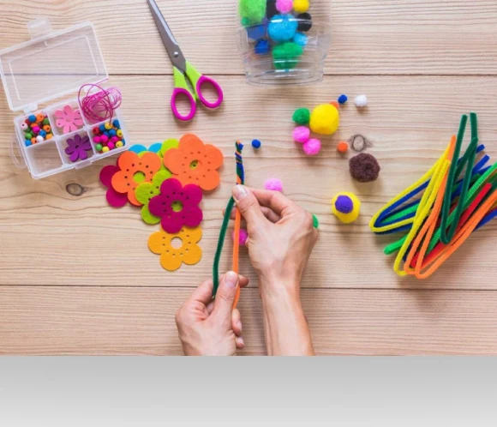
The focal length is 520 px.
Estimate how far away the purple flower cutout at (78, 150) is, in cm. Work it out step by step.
Edges: (76, 134), (76, 162)
True size ~ 4.5 cm
Size in pixels = 162 - 134 = 28 px
Distance from the camera = focal length * true size / size in pixels = 520 * 4.5 / 28 = 83.6 cm
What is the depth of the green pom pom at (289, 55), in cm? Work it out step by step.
Edges: (271, 52), (303, 52)
True size ~ 5.0 cm
Size in pixels = 303 - 271 = 32 px
Distance from the camera = focal length * true size / size in pixels = 520 * 5.0 / 32 = 81.2 cm
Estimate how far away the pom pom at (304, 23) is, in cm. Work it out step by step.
Edges: (304, 12), (304, 32)
True size ~ 3.0 cm
Size in pixels = 32 - 12 = 20 px
Distance from the camera = focal length * true size / size in pixels = 520 * 3.0 / 20 = 78.0 cm
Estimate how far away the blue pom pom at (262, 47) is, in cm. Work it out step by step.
Edges: (254, 46), (269, 46)
True size ~ 2.4 cm
Size in pixels = 269 - 254 = 15 px
Distance from the camera = focal length * true size / size in pixels = 520 * 2.4 / 15 = 83.2 cm
